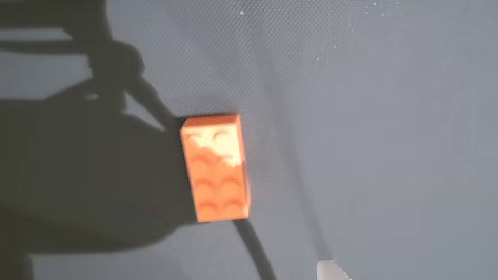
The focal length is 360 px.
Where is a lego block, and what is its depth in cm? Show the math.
Pixel: (212, 140)
Edge pixels: (209, 116), (222, 220)
Apparent size = sqrt((222 - 209)**2 + (220 - 116)**2) = 105 px
Real size ~ 3.5 cm
Distance from the camera = focal length * real size / apparent size = 360 * 3.5 / 105 = 12.0 cm
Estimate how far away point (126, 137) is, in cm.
12.0
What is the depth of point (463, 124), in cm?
12.3
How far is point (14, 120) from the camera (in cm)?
11.8
